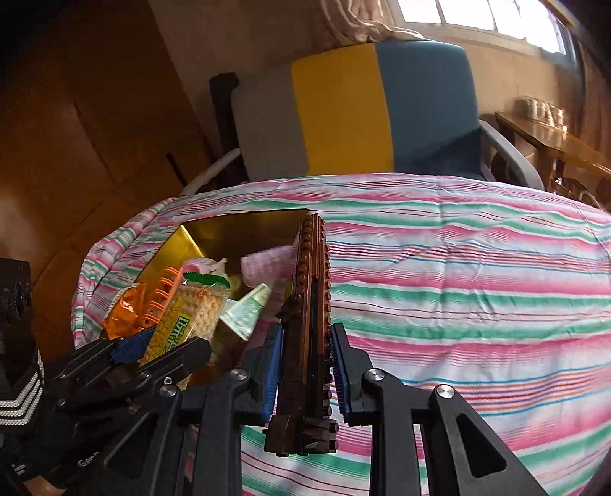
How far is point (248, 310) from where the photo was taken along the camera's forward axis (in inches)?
7.96

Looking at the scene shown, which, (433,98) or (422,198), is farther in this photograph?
(433,98)

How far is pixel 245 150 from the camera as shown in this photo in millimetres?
1078

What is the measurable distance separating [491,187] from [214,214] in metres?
0.585

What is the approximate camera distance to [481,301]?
7.75 inches

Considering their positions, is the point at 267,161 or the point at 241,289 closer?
the point at 241,289

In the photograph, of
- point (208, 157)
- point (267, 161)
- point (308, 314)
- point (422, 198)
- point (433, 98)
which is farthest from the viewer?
point (208, 157)

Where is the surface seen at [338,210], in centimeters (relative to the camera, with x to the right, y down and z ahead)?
(5.3, -9.4, 36.8)

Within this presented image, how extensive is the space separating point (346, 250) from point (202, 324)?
0.211 metres

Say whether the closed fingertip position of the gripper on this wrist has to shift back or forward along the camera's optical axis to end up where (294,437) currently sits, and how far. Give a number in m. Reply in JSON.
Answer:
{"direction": "back", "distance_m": 0.056}

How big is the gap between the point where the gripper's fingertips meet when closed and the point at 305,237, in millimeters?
63

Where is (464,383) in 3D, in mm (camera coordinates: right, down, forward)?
(137, 99, 149)

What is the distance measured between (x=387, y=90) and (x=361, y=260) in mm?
787

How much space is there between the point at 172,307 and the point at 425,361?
0.213 metres

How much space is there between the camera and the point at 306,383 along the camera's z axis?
90 mm

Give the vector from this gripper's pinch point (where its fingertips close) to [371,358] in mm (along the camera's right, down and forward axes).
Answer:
(59, 46, 67)

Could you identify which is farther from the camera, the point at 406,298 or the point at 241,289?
the point at 241,289

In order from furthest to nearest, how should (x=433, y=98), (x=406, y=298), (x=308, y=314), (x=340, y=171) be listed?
(x=340, y=171), (x=433, y=98), (x=406, y=298), (x=308, y=314)

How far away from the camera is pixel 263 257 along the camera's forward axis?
27.1 centimetres

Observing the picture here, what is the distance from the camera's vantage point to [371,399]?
7.0cm

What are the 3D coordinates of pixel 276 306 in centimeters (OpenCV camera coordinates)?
(-2.6, 3.5, 21.4)

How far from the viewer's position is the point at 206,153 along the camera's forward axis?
1418mm

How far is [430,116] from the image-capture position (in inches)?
25.31

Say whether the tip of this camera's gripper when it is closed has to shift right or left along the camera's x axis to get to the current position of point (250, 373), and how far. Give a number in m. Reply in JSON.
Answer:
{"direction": "left", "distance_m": 0.021}

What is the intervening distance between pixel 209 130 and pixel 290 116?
832 mm

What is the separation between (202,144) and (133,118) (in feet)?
1.904

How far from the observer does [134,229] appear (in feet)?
2.047
